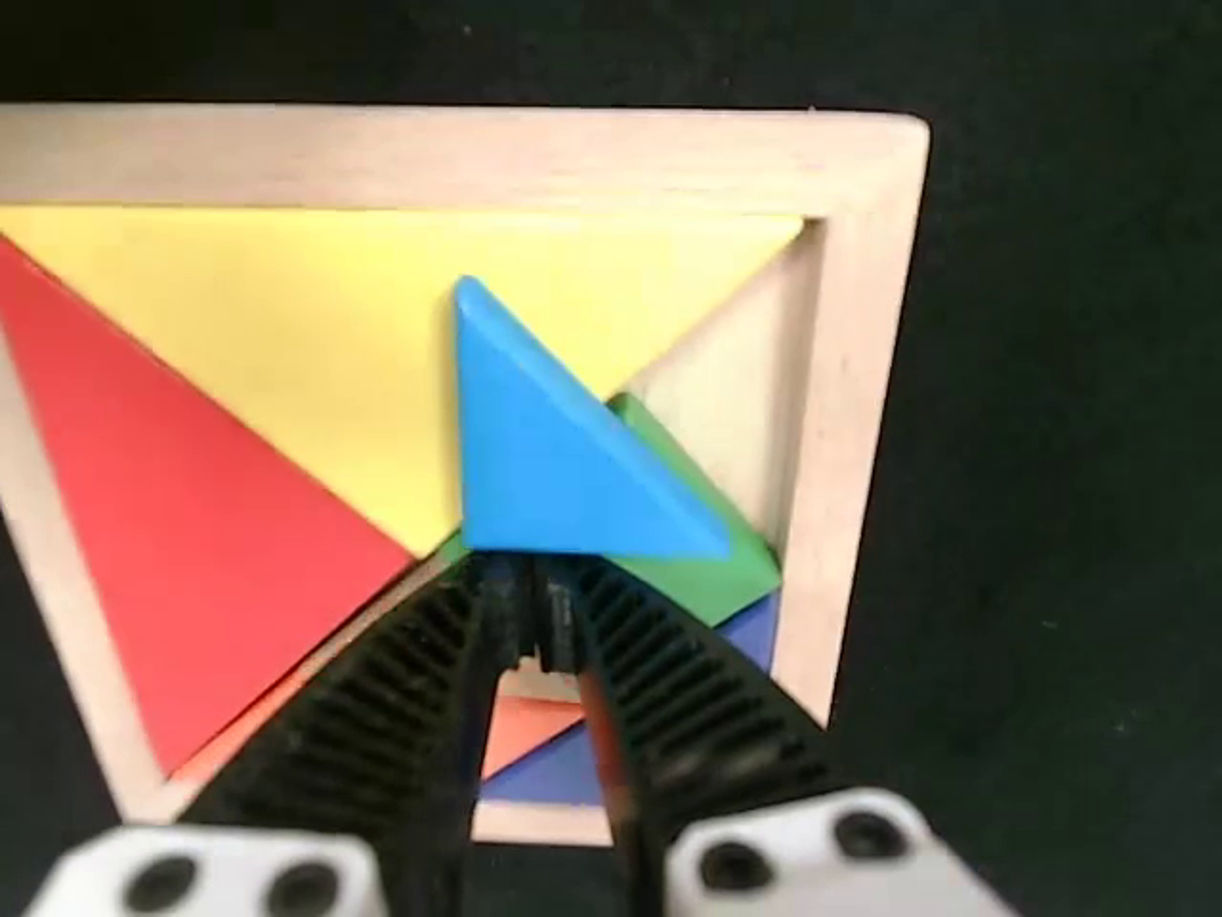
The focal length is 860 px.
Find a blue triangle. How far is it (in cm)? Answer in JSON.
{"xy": [558, 478], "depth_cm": 11.8}
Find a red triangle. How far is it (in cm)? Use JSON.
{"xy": [226, 562], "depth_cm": 13.0}
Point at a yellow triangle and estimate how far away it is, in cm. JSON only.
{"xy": [308, 316], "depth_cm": 11.3}
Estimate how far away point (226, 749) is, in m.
0.150
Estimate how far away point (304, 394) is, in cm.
11.8
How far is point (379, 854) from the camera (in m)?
0.077
